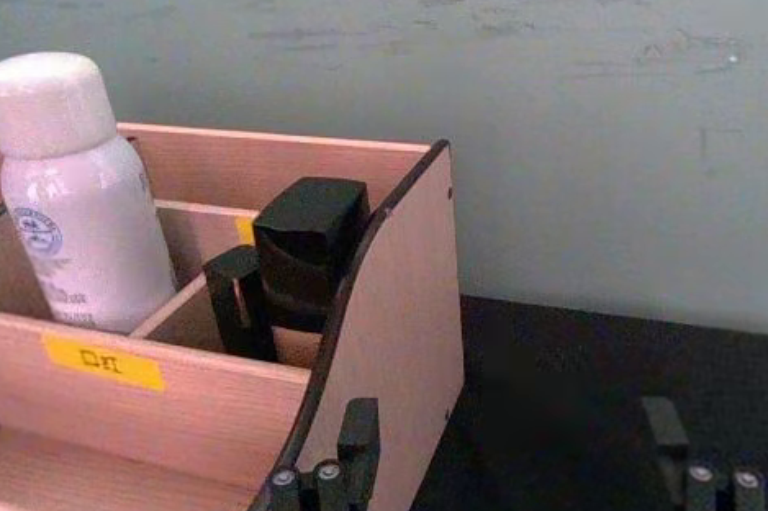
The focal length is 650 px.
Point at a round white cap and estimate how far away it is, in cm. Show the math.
Position in the image: (45, 100)
Edge pixels: (30, 55), (60, 154)
Size in pixels = sqrt((60 - 30)^2 + (154 - 55)^2) = 103 px
True size ≈ 3.4 cm
Distance from the camera = focal length * true size / size in pixels = 650 * 3.4 / 103 = 21.5 cm
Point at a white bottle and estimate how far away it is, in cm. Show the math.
Position in the image: (77, 197)
Edge pixels: (19, 56), (135, 326)
Size in pixels = sqrt((135 - 19)^2 + (326 - 56)^2) = 294 px
True size ≈ 10.0 cm
Distance from the camera = focal length * true size / size in pixels = 650 * 10.0 / 294 = 22.1 cm
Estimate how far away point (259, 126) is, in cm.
41.3
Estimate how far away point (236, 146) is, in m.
0.30
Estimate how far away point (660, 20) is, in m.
0.32
